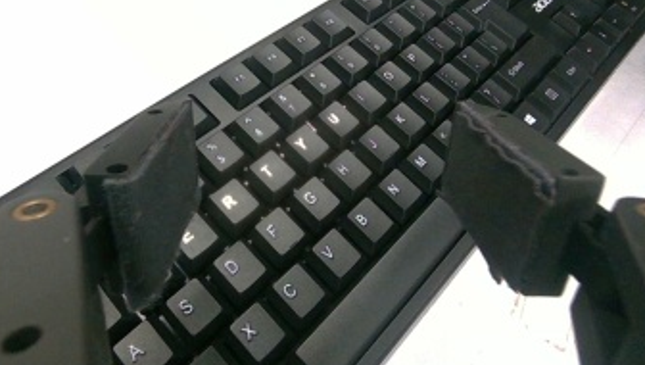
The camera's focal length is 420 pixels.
> From where this photo was taken, how far away is the point at (x=563, y=127), in cm?
20.7
> If you measured from the camera, would the keyboard at (x=386, y=120) or the point at (x=267, y=354) be closer?
point at (x=267, y=354)
> How far into the scene is the point at (x=164, y=22), counting from the camera, in cm?
20.5
